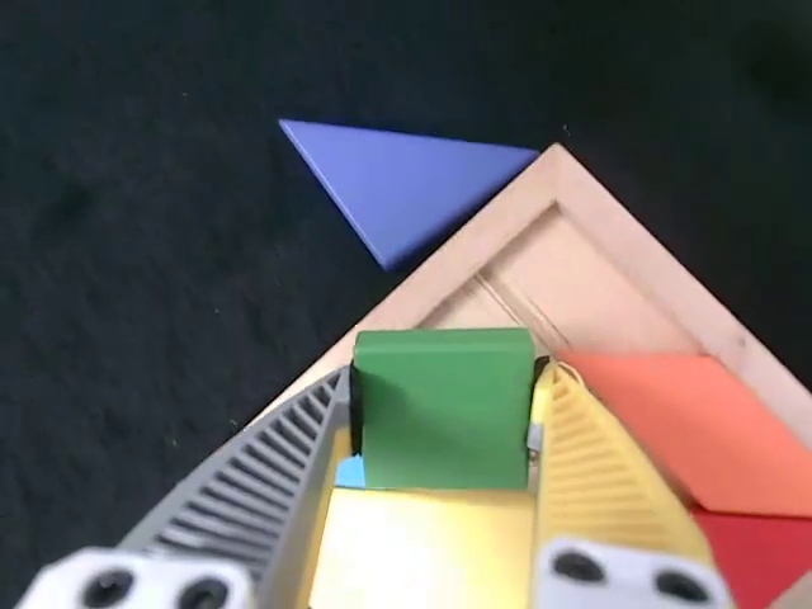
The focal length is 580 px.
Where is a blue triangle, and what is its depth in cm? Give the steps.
Pixel: (401, 187)
Opposite edges: (393, 265), (408, 135)
Apparent span = sqrt((408 - 393)**2 + (265 - 135)**2) = 131 px
Physical span ~ 3.2 cm
Distance = focal length * physical span / apparent span = 580 * 3.2 / 131 = 14.2 cm
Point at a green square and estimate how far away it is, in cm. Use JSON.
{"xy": [444, 392], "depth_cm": 11.9}
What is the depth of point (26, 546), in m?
0.159
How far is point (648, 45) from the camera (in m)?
0.140
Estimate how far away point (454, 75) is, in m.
0.146
